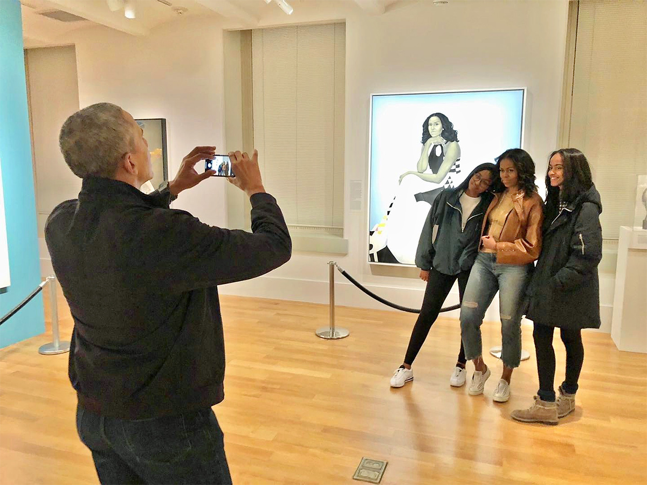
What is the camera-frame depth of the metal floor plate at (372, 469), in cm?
272.9
